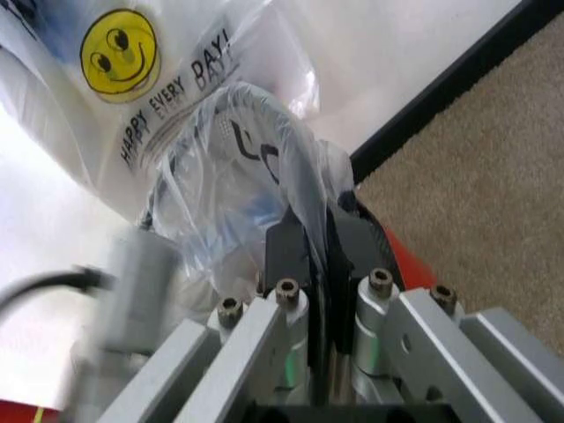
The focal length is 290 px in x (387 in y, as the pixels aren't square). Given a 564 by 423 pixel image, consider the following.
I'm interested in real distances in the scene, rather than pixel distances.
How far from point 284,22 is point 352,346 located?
26.5 centimetres

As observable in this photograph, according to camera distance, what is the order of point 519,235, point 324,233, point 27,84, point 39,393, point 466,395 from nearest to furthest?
1. point 466,395
2. point 324,233
3. point 27,84
4. point 519,235
5. point 39,393

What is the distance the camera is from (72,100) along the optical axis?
0.899ft

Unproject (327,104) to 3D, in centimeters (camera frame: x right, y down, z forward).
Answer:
(7.1, -12.3, 42.6)

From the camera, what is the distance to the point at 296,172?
12.2cm

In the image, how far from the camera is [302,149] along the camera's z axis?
4.86 inches

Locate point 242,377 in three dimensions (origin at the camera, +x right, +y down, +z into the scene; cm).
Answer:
(-0.8, 2.6, 6.0)

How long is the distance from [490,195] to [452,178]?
0.052 m

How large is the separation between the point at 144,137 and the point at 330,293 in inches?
13.68

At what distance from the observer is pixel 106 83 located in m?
0.326

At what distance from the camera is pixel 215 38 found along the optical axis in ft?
0.966

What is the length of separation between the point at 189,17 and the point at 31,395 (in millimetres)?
848

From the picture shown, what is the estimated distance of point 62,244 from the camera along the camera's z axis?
1.548 feet

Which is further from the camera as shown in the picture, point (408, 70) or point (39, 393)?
point (39, 393)

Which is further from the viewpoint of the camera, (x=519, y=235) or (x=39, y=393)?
(x=39, y=393)

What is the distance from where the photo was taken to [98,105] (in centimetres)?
34.1

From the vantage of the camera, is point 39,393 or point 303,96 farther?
point 39,393

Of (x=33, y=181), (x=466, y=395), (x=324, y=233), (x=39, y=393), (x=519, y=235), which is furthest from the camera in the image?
(x=39, y=393)

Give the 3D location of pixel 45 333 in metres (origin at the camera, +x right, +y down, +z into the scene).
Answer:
(-0.486, 0.186, 0.588)

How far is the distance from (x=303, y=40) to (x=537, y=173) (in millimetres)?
320

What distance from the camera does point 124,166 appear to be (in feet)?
1.275

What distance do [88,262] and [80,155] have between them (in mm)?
288

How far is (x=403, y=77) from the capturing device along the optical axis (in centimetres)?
42.6
